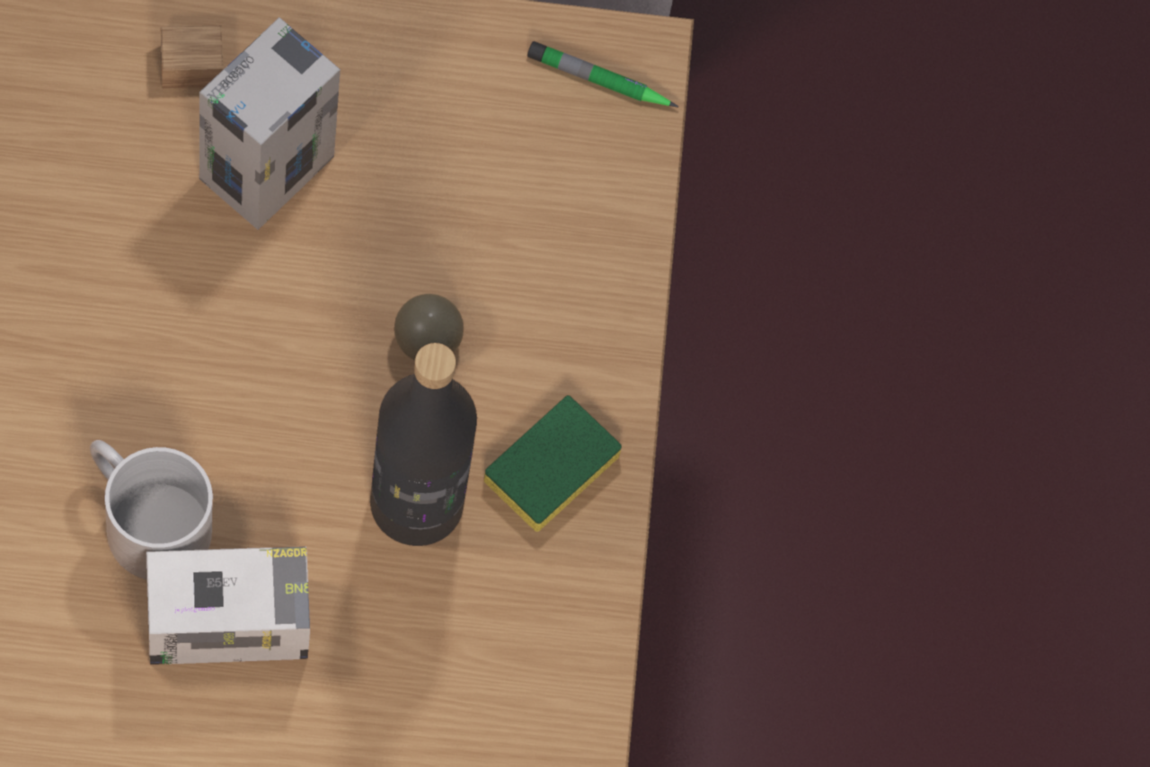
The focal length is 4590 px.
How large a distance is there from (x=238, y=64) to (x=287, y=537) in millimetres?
381

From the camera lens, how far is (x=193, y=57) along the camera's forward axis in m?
3.80

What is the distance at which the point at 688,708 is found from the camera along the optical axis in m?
4.46

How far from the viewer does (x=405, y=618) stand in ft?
12.03

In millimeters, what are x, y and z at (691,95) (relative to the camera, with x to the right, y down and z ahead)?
(119, -295, 4703)

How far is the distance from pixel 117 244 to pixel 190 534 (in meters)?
0.30

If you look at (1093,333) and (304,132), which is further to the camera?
(1093,333)

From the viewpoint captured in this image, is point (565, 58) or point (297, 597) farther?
point (565, 58)

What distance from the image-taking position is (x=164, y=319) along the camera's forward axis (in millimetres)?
3747

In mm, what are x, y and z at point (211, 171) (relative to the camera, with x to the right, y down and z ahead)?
(-297, -174, 3758)

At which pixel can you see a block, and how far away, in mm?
(190, 56), 3796 mm

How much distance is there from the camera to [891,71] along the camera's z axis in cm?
473.1

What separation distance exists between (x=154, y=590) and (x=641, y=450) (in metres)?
0.43

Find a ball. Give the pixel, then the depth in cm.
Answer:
(428,324), 370.3 cm

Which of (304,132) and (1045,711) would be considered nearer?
(304,132)

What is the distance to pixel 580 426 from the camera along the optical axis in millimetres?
3715

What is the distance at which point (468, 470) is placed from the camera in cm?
360.0

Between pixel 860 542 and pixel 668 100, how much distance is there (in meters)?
0.82

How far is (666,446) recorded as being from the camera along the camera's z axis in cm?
455.7
